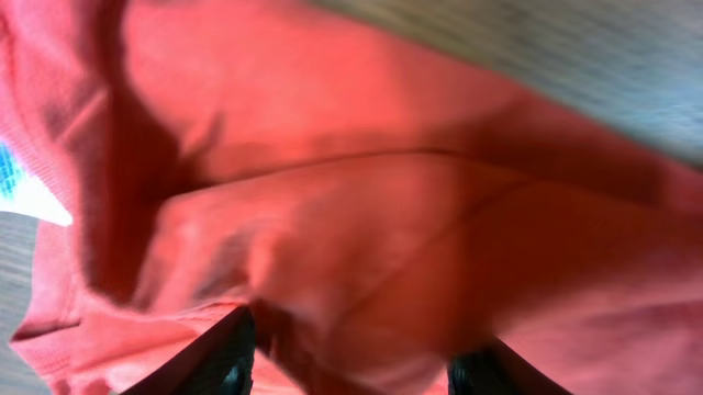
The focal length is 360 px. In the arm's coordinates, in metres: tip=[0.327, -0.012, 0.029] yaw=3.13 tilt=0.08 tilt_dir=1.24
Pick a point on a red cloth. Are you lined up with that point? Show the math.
Red cloth: pixel (297, 169)
Where the gripper would land: (349, 307)
Error right in the picture ≈ -0.016 m
Error up in the picture ≈ 0.031 m
Picture right, in the arm's axes = (cos(yaw), sin(yaw)) = (cos(3.13), sin(3.13)) = (-1.000, 0.012)
Picture up, in the arm's axes = (-sin(yaw), cos(yaw)) = (-0.012, -1.000)
Move = error right * picture right + error up * picture up = -0.016 * (-1.000, 0.012) + 0.031 * (-0.012, -1.000) = (0.016, -0.031) m
New position = tip + move = (0.327, -0.012) + (0.016, -0.031) = (0.343, -0.043) m
Length of the move = sqrt(0.016^2 + (-0.031)^2) = 0.035 m
Lined up (within 0.02 m)? 0.035 >= 0.02, so no
